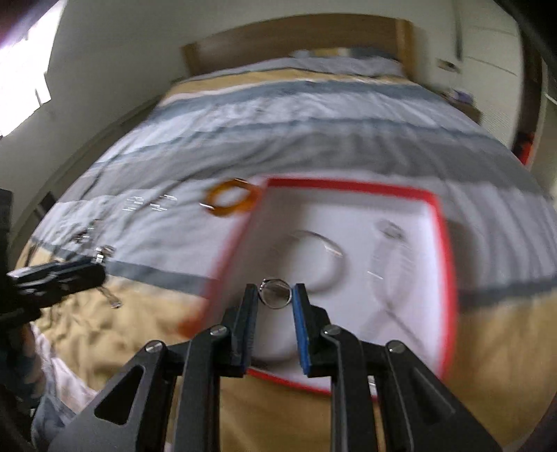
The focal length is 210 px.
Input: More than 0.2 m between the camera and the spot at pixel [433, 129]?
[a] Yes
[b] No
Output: a
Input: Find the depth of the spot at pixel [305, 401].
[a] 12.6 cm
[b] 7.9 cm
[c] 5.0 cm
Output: a
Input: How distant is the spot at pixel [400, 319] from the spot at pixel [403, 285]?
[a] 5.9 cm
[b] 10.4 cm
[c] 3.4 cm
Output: c
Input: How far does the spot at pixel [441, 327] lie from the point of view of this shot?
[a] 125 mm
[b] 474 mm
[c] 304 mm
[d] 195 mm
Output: a
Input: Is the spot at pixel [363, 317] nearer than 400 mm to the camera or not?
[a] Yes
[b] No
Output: a
